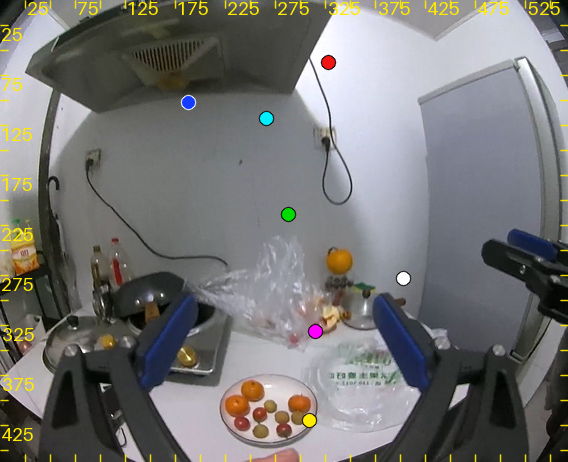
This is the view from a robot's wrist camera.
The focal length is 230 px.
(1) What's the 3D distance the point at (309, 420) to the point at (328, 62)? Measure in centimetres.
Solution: 122
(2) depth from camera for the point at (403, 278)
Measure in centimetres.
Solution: 98
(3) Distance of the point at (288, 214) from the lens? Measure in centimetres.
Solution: 86
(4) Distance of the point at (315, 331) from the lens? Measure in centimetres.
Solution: 60
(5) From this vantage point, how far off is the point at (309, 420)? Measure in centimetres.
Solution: 29
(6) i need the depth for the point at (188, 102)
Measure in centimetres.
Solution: 75
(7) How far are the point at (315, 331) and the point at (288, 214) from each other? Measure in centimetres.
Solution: 44
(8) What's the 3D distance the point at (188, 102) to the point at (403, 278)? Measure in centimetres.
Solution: 123
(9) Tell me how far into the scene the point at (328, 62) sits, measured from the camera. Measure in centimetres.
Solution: 82
